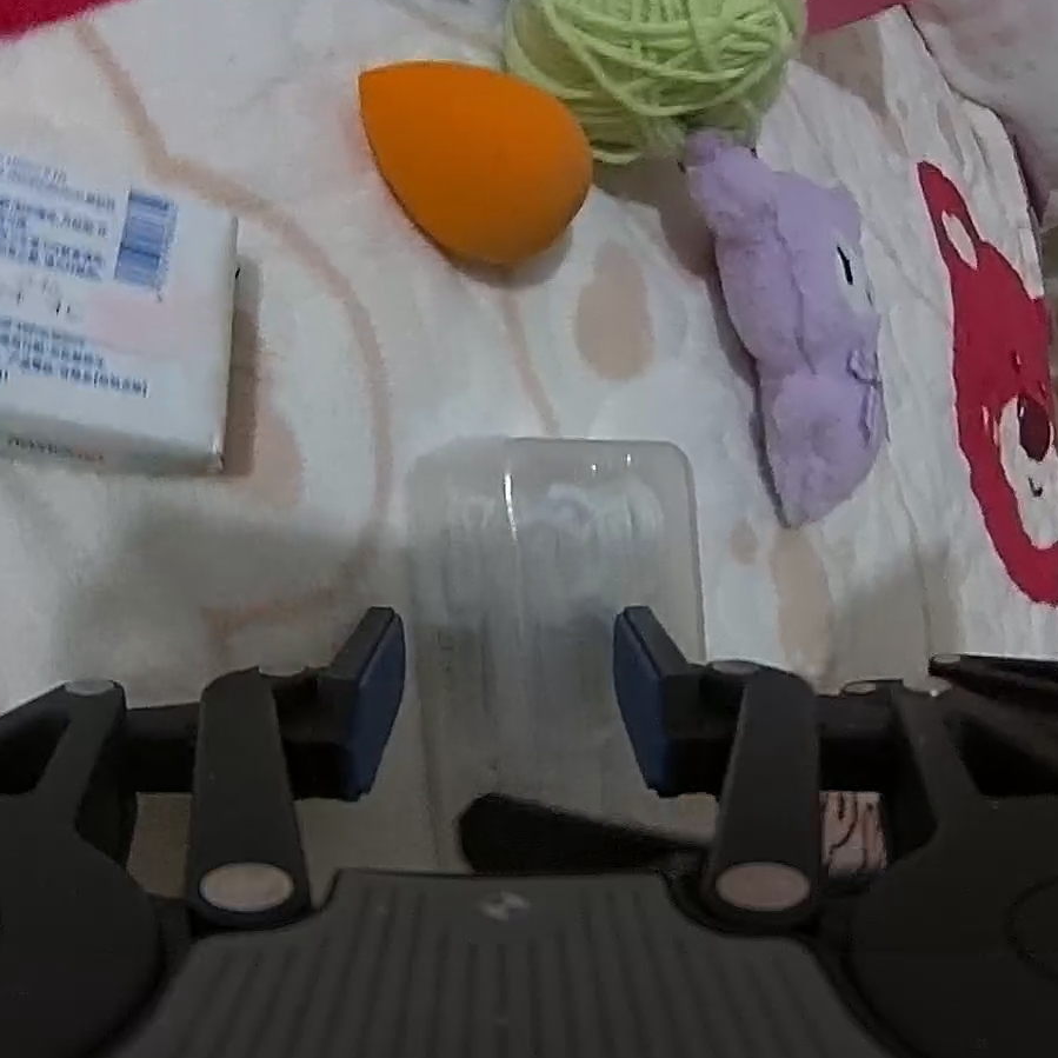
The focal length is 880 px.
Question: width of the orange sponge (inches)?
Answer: 1.8 inches

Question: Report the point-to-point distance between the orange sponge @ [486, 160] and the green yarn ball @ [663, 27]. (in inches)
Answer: 2.1 inches

